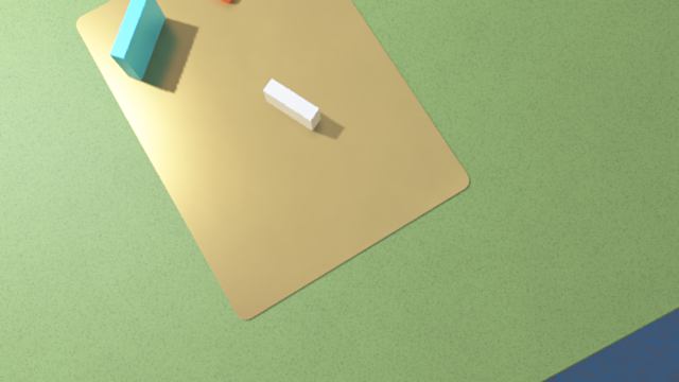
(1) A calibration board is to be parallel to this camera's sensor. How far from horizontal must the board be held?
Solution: roughly 12 deg
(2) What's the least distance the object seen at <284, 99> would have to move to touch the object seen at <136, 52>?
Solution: roughly 14.3 cm
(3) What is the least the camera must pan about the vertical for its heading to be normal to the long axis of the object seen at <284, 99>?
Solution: roughly 34 deg
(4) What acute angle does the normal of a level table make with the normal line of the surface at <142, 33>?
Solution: roughly 90 deg
